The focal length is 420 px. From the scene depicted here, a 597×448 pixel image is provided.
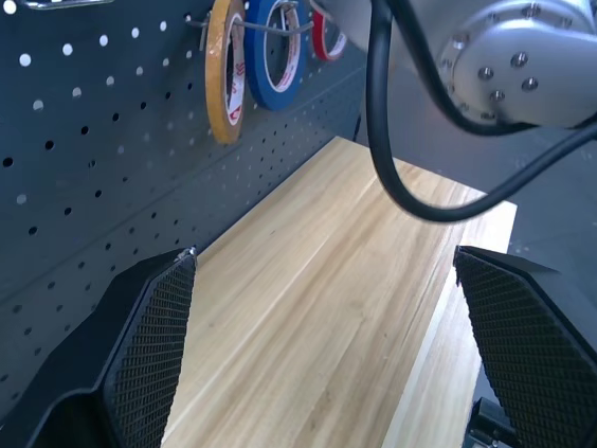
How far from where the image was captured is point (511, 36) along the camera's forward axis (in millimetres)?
146

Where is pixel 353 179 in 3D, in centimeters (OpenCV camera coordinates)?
(7.4, -6.1, 57.1)

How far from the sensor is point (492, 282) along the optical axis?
0.089 meters

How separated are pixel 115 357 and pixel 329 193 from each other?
0.488 meters

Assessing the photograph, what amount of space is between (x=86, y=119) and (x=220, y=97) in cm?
8.1

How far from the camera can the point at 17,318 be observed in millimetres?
266

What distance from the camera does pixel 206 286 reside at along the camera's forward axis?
403mm

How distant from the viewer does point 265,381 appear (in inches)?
13.08

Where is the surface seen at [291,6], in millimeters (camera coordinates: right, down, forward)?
(-6, -191, 365)

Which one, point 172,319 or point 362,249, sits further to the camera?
point 362,249

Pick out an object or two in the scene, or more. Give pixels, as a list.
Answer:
- yellow roll (228,66)
- wire hook (69,4)

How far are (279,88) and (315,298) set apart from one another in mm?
203

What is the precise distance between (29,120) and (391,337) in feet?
1.033

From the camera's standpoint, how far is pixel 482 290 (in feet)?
0.307

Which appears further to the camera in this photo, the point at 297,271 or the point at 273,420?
the point at 297,271

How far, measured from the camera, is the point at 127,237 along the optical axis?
0.328m

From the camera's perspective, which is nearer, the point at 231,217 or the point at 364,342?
the point at 364,342

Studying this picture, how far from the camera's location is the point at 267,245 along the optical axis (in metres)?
0.455
